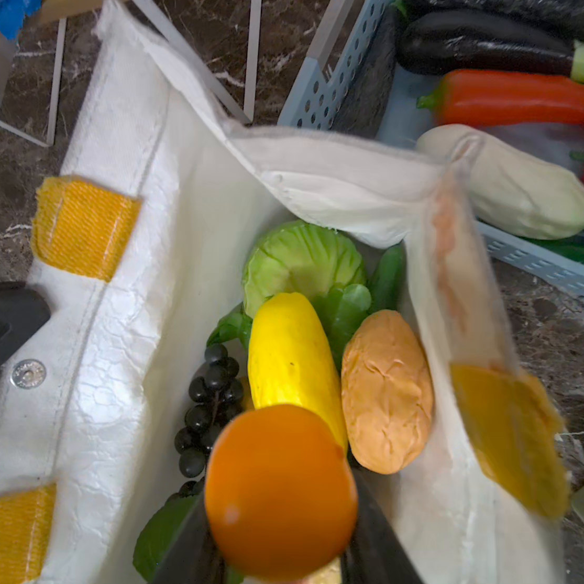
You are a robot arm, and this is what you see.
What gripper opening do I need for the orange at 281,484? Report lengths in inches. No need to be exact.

The real width of the orange at 281,484 is roughly 1 in.

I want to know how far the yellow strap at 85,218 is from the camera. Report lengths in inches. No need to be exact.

From the viewpoint of this photo, the yellow strap at 85,218 is 6 in away.

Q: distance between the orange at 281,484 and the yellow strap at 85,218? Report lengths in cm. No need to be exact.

The distance from the orange at 281,484 to the yellow strap at 85,218 is 14 cm.

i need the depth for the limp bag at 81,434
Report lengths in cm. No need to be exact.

The limp bag at 81,434 lies at roughly 18 cm from the camera.

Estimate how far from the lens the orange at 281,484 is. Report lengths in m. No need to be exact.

The orange at 281,484 is at a depth of 0.07 m.

